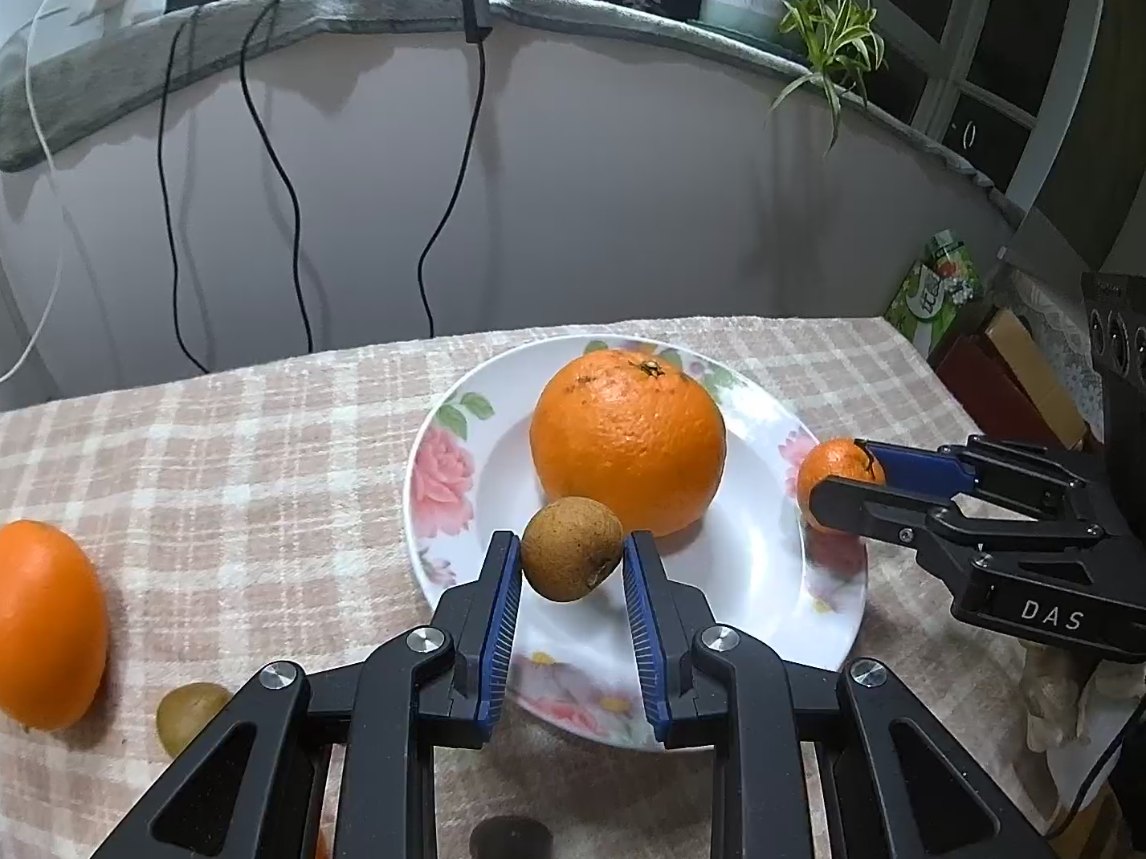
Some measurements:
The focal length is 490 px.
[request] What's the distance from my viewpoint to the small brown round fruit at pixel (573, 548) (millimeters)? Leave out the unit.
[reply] 116
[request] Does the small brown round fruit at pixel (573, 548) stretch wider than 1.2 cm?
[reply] yes
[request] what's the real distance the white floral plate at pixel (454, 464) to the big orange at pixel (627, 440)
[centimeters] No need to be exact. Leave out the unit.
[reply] 6
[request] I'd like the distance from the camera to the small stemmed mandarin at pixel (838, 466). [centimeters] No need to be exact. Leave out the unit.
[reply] 16
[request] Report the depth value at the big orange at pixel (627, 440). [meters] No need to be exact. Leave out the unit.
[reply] 0.16
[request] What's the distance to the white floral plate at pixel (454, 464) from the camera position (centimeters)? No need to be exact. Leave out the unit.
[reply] 18
